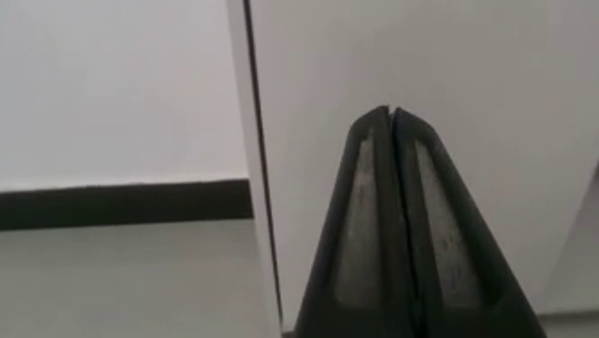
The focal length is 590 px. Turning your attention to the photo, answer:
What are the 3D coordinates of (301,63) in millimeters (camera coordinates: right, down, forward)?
(2, -67, 375)

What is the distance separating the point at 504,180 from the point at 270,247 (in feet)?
0.648

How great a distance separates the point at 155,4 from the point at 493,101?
0.428 meters

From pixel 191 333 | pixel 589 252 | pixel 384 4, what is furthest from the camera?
pixel 191 333

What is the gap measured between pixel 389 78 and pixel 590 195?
17.87 inches

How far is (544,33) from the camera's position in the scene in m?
0.370

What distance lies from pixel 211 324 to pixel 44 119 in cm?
34.2

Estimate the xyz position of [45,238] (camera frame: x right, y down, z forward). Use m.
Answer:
(-0.367, 0.100, 0.896)

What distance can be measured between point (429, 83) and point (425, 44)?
0.032 metres

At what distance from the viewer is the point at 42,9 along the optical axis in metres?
0.682

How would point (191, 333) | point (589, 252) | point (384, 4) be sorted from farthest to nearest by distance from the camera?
point (191, 333), point (589, 252), point (384, 4)

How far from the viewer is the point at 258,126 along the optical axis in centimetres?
40.6

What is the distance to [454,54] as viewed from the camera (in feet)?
1.238

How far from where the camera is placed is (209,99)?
30.25 inches

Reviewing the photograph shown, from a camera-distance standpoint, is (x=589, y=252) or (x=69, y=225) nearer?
(x=589, y=252)

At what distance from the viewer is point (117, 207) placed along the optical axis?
0.877 m

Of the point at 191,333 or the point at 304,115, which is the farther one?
the point at 191,333

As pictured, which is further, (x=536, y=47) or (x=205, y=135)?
(x=205, y=135)

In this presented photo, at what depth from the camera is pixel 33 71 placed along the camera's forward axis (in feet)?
2.418

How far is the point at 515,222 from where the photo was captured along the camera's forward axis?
19.47 inches

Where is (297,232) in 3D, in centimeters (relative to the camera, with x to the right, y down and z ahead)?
(0.0, 5.2, 48.6)

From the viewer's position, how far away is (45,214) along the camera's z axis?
881 mm

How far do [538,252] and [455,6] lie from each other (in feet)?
0.908
